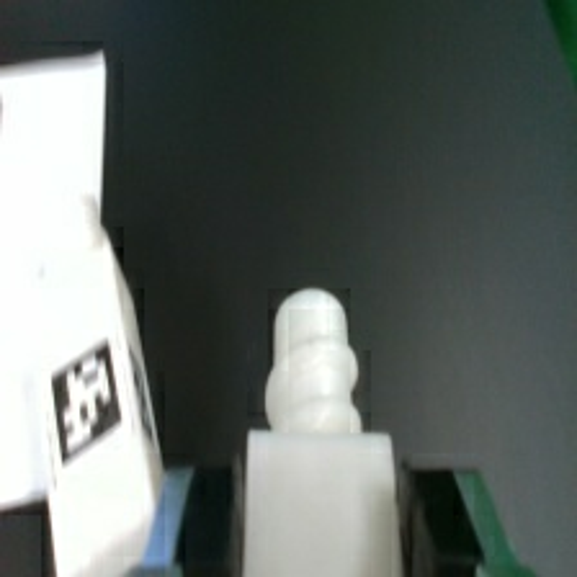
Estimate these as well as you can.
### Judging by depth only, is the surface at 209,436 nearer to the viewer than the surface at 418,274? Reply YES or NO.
YES

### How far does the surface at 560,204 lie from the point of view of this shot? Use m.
~0.201 m

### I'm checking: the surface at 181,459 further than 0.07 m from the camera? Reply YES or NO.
YES

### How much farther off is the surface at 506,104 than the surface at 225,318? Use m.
~0.041 m

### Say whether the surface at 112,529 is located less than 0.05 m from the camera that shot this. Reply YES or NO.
NO

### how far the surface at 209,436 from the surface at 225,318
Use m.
~0.029 m

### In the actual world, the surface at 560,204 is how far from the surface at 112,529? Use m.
~0.211 m

